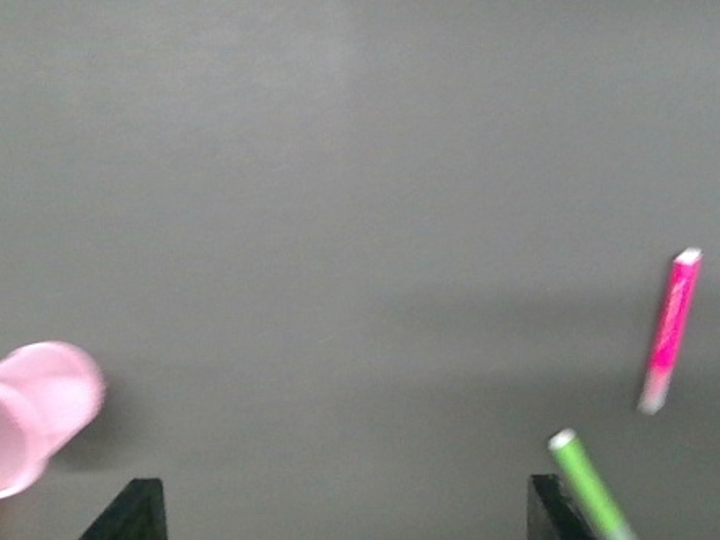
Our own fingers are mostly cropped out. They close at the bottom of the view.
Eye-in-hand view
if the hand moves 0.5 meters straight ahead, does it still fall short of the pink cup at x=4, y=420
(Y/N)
N
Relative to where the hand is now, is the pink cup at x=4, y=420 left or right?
I'd say left.
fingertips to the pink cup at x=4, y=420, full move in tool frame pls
Move the gripper 0.295 meters to the left, 0.078 meters down and 0.324 meters forward.
